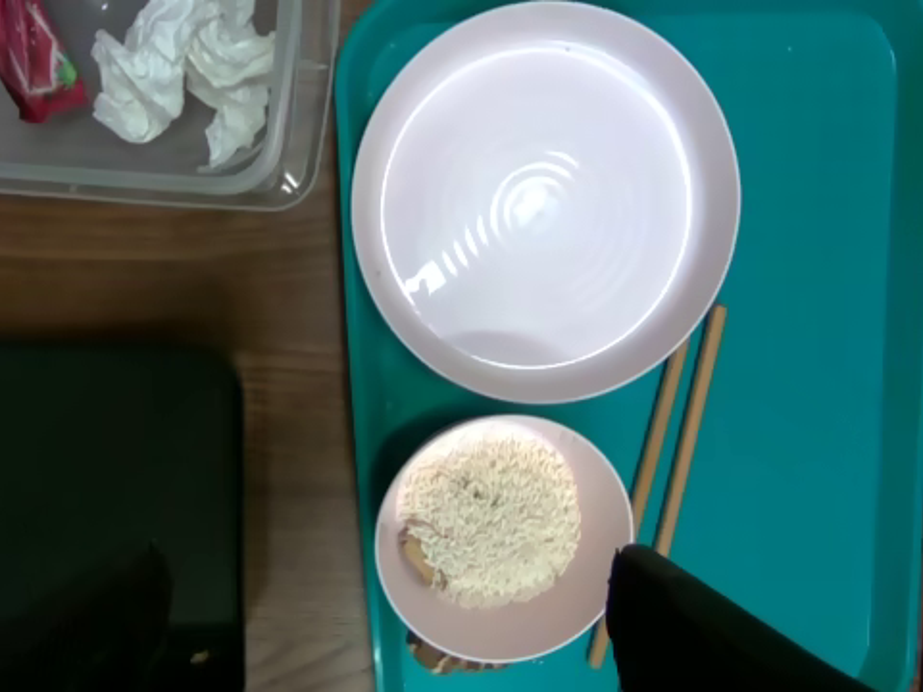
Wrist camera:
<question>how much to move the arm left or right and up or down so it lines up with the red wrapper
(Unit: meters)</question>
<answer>0.154 meters left, 0.076 meters up</answer>
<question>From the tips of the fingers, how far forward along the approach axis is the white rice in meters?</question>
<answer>about 0.178 meters</answer>
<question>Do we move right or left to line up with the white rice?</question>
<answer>right</answer>
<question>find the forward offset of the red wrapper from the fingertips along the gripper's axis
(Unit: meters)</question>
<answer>about 0.217 meters</answer>
